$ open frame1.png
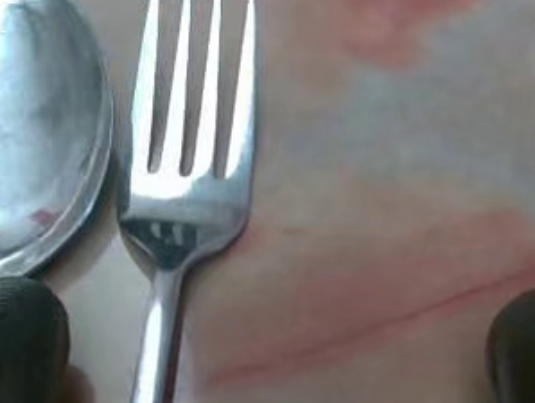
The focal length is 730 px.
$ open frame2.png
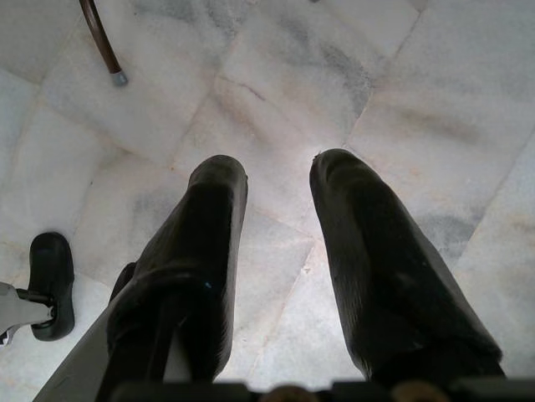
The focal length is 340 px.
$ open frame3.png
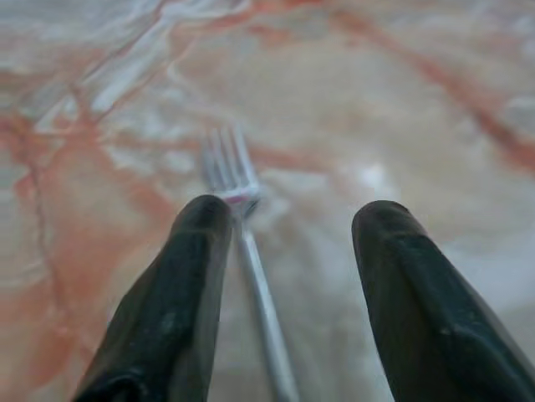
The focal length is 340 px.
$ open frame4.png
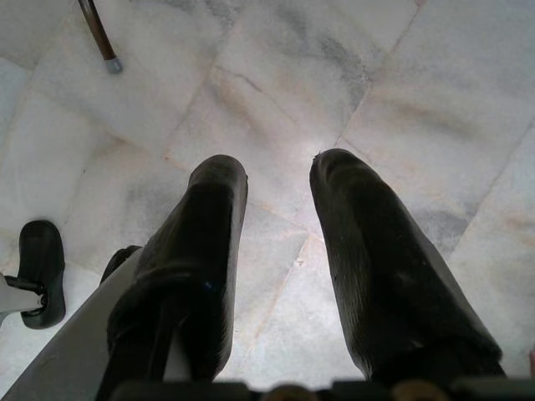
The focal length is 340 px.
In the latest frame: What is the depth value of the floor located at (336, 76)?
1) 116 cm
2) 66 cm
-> 2
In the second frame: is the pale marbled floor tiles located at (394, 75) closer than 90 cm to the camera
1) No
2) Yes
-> 2
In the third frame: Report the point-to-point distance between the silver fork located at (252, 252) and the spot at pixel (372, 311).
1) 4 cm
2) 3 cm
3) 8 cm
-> 3
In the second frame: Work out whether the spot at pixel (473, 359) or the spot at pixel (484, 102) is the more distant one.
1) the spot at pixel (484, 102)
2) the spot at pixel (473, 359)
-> 1
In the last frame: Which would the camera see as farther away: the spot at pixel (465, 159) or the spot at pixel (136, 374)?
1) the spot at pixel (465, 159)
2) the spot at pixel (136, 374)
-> 1
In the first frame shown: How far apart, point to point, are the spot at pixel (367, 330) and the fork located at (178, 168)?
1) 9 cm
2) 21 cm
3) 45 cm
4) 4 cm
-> 4
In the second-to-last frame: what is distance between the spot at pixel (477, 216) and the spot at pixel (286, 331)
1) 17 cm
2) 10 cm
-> 2
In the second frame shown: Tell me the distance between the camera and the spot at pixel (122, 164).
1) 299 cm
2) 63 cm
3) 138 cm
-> 2
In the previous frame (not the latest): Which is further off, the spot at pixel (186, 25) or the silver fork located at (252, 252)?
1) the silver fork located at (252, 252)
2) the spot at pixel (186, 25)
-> 2
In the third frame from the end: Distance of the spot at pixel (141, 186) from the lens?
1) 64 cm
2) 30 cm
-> 1
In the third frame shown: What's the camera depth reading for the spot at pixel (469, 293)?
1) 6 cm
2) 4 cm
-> 1
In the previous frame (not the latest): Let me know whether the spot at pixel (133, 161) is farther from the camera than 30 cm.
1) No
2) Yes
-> 1
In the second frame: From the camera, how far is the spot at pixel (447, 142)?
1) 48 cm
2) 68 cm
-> 2
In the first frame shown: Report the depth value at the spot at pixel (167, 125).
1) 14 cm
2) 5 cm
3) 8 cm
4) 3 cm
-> 1
